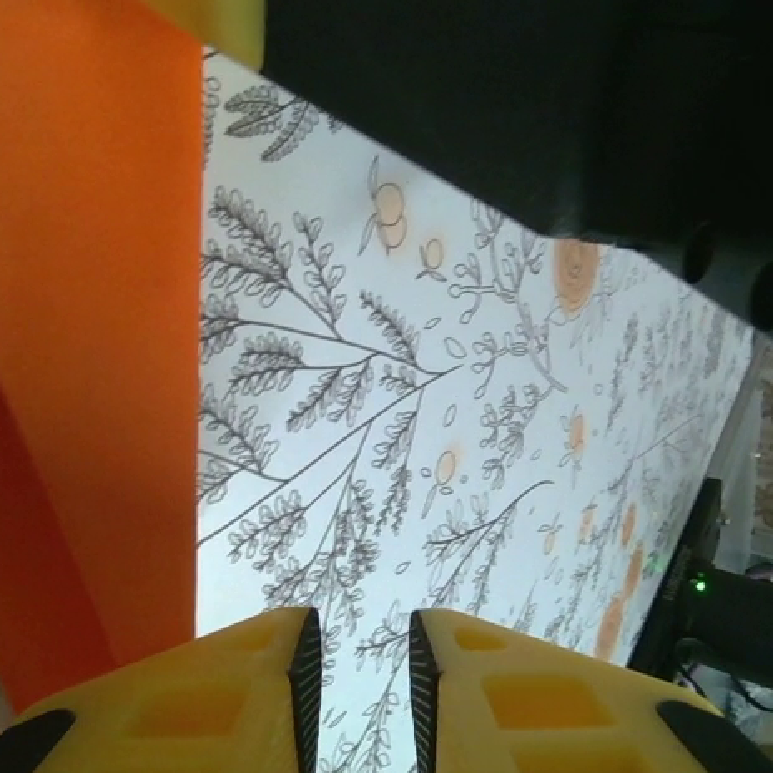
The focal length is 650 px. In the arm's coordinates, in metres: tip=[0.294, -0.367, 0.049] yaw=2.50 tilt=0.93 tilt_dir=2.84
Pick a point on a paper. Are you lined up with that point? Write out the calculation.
Paper: at (65, 331)
Where the gripper would land if lowered vertically: (221, 577)
Error right in the image ≈ -0.026 m
Error up in the image ≈ 0.044 m
Image right, in the arm's axes = (cos(yaw), sin(yaw)) = (cos(2.50), sin(2.50)) = (-0.801, 0.598)
Image up, in the arm's axes = (-sin(yaw), cos(yaw)) = (-0.598, -0.801)
Move = error right × image right + error up × image up = -0.026 × (-0.801, 0.598) + 0.044 × (-0.598, -0.801) = (-0.005, -0.051) m
New position = tip + move = (0.294, -0.367) + (-0.005, -0.051) = (0.289, -0.418) m
Length of the move = √((-0.005)² + (-0.051)²) = 0.051 m
Lined up (within 0.02 m)? 0.051 ≥ 0.02, so no
